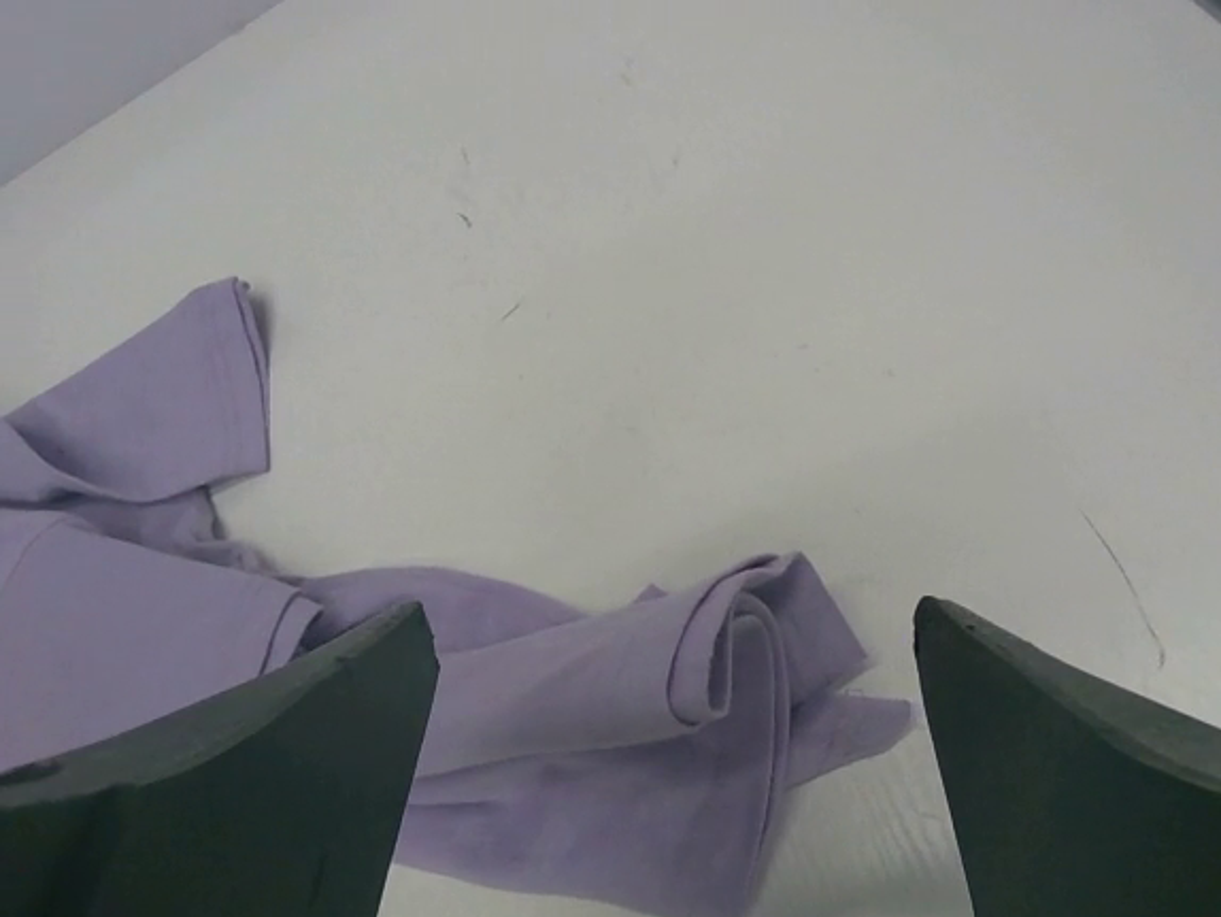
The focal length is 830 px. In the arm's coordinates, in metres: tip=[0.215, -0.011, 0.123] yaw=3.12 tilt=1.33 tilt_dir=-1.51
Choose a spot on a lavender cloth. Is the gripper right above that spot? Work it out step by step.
Lavender cloth: at (120, 596)
Going straight down, the gripper lands at: (809, 731)
Error right in the picture ~ -0.267 m
Error up in the picture ~ 0.064 m
Picture right, in the arm's axes = (cos(yaw), sin(yaw)) = (cos(3.12), sin(3.12)) = (-1.000, 0.022)
Picture up, in the arm's axes = (-sin(yaw), cos(yaw)) = (-0.022, -1.000)
Move = error right * picture right + error up * picture up = -0.267 * (-1.000, 0.022) + 0.064 * (-0.022, -1.000) = (0.266, -0.070) m
Goal = tip + move = (0.215, -0.011) + (0.266, -0.070) = (0.481, -0.081) m
Length of the move = sqrt(0.266**2 + (-0.070)**2) = 0.275 m
Lined up (within 0.02 m)? 0.275 >= 0.02, so no
